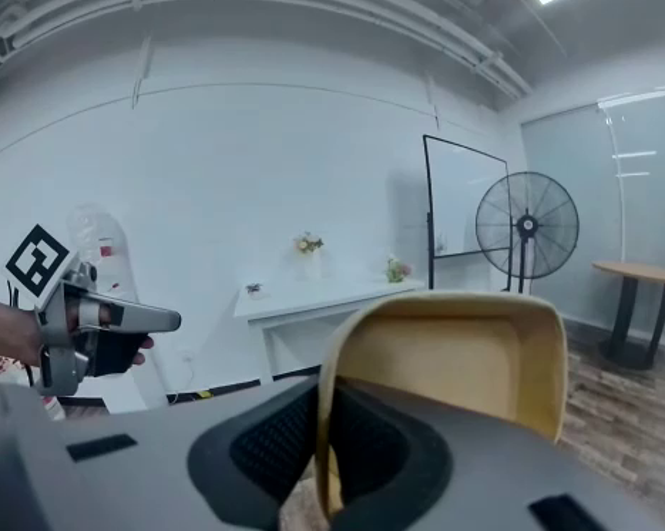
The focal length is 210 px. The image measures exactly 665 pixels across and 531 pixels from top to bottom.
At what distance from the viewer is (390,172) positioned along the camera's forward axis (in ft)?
5.37

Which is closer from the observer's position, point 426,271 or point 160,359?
point 160,359

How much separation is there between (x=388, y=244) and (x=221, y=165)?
131.5 centimetres

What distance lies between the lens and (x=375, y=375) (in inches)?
4.94

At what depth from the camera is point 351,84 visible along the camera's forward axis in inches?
57.35

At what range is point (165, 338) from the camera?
1.16m

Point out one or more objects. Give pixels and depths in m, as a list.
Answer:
- container (456, 367): 0.133 m

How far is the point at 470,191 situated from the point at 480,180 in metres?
0.21

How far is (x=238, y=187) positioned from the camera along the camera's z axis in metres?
1.26

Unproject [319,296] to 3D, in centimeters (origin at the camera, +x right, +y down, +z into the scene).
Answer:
(-5.7, 14.0, 95.0)

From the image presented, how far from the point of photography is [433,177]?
1414mm

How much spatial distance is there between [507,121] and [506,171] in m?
1.14

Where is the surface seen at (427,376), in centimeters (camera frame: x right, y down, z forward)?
(6.6, 7.6, 13.1)

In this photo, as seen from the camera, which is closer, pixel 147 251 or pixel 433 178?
pixel 147 251

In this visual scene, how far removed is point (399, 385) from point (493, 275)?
2.87 m

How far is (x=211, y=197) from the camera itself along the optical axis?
1207 millimetres

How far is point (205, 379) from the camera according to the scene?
126.5 centimetres

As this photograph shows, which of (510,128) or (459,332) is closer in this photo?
(459,332)
